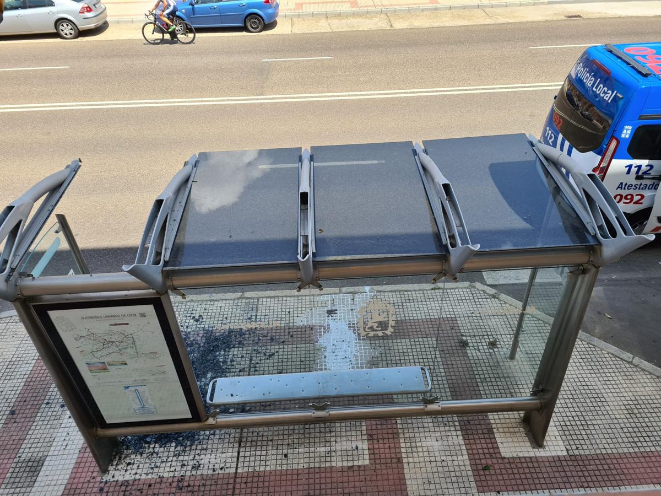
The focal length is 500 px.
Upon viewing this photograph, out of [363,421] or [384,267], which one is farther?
[363,421]

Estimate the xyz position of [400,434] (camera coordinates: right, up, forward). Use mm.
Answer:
(607, -1620, 4344)

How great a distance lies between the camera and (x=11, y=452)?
4293mm

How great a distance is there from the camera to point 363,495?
3.90 meters

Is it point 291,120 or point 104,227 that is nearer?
point 104,227

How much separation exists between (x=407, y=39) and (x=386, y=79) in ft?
9.57

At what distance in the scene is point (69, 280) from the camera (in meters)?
3.13

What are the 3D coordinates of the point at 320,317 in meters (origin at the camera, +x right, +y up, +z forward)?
(-0.10, -0.71, 5.07)

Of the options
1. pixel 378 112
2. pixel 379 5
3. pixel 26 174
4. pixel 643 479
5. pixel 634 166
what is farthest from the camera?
pixel 379 5

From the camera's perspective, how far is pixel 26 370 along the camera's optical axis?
503 cm

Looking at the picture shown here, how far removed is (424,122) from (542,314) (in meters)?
6.22

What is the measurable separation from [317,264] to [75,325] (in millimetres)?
1732

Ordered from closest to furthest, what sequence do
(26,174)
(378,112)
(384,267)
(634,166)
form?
(384,267)
(634,166)
(26,174)
(378,112)

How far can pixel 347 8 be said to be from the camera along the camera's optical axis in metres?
15.6

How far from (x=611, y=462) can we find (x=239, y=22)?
14.0 meters

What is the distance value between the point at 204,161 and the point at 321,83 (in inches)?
318

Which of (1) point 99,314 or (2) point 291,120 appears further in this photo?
(2) point 291,120

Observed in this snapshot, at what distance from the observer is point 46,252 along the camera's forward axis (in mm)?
3492

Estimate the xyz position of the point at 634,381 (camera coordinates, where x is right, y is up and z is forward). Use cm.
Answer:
(286, -126, 469)

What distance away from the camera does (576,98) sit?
20.8 ft

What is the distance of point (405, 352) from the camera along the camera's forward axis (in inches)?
189

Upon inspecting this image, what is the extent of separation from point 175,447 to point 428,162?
319cm

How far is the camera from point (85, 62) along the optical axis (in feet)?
42.4
